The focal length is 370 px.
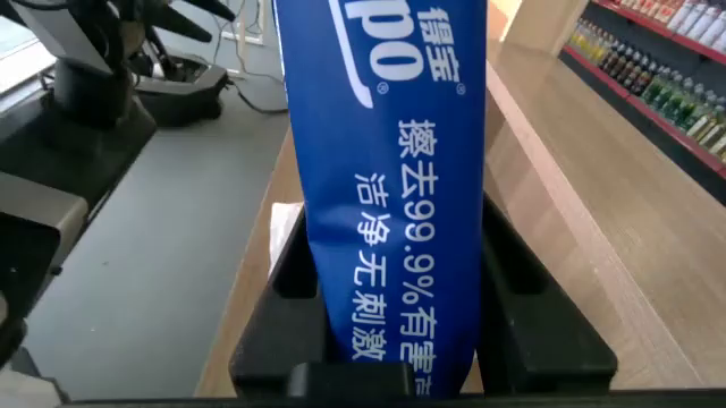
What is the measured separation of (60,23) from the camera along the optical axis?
0.395m

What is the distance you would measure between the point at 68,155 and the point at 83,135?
42mm

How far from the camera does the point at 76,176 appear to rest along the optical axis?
1.449 ft

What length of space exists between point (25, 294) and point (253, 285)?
226 millimetres

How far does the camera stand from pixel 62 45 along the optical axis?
0.417 metres

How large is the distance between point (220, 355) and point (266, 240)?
191 mm

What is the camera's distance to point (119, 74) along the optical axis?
0.464 meters

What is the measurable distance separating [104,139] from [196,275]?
0.918m

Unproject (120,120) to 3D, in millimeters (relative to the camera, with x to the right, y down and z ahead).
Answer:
(-341, -116, 516)

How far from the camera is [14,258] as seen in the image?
1.144ft

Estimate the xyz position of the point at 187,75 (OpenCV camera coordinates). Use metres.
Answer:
(-0.982, -0.714, 2.061)

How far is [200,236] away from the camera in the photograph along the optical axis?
144.9cm

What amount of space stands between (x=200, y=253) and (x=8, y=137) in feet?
3.318

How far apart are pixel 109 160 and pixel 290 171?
29.0 cm

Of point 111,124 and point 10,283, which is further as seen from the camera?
point 111,124

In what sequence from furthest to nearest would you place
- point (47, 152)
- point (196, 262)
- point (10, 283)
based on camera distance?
point (196, 262) > point (47, 152) > point (10, 283)

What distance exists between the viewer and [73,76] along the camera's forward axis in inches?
17.81

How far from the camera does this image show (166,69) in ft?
6.456

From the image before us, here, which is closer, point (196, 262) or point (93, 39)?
point (93, 39)

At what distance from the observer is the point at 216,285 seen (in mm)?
1306

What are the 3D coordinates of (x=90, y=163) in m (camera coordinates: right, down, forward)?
(-0.344, -0.050, 0.463)

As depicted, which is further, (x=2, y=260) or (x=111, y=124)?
(x=111, y=124)

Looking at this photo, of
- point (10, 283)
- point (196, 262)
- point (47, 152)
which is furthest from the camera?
point (196, 262)
